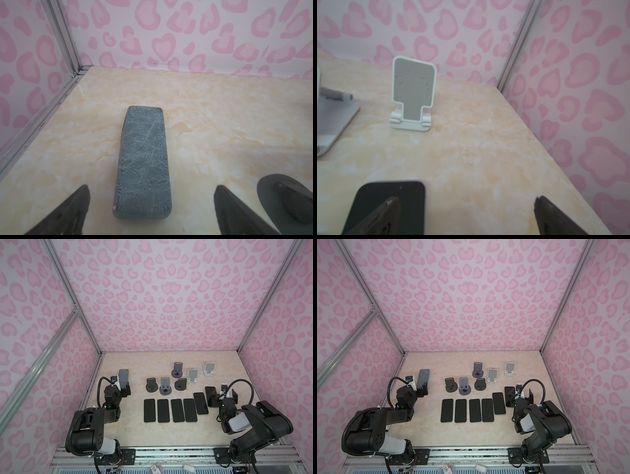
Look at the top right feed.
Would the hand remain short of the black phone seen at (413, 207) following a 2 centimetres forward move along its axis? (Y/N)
Y
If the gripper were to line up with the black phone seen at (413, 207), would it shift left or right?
Left
